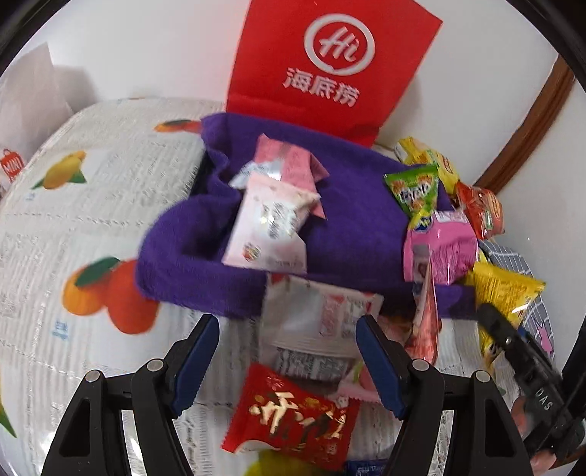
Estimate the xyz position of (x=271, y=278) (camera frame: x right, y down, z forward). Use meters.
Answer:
(-0.011, 0.021, 0.122)

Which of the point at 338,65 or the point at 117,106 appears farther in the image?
the point at 117,106

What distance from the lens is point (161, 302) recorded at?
0.126 meters

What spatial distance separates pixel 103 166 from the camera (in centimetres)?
17.9

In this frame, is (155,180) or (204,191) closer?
(204,191)

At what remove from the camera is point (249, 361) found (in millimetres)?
124

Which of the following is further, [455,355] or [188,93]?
[188,93]

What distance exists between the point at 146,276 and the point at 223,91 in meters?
0.355

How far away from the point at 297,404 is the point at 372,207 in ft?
0.723

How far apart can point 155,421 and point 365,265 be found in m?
0.188

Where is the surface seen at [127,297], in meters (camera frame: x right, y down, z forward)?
(-0.106, 0.036, 0.119)

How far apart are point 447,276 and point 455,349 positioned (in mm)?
77

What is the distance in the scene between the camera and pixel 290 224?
0.488 ft

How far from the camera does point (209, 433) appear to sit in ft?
0.285

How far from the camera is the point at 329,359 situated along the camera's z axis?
11.4 centimetres

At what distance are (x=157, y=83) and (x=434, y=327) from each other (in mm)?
496

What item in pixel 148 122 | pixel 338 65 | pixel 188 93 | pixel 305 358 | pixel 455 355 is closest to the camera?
pixel 305 358

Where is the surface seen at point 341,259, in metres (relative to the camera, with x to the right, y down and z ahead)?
(0.040, 0.017, 0.192)

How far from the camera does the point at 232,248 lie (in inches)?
5.54

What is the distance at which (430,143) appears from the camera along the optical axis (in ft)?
1.462

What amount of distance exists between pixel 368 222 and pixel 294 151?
0.110 m

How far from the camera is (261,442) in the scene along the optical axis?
83mm

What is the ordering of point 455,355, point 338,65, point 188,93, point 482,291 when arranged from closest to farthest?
point 482,291 < point 455,355 < point 338,65 < point 188,93
